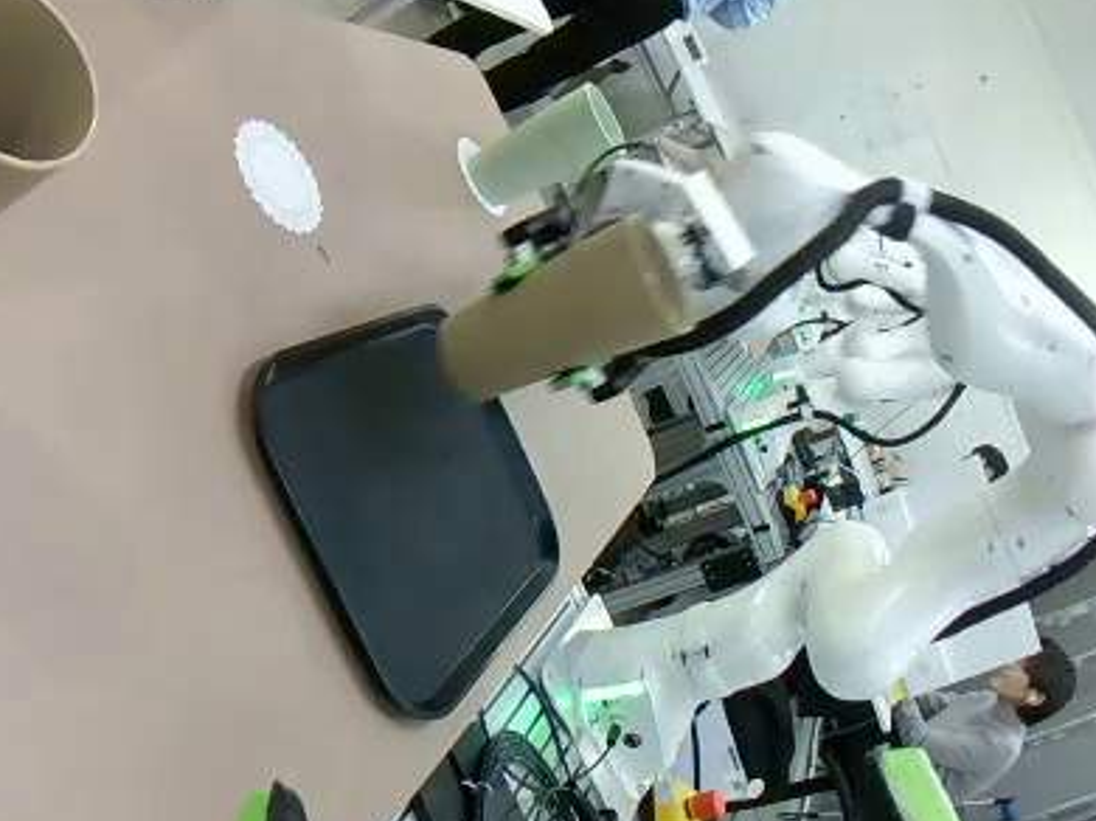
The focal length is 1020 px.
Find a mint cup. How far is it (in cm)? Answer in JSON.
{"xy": [555, 150], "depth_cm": 103.8}
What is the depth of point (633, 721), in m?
1.176
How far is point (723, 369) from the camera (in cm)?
265.3
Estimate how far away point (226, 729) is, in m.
0.508
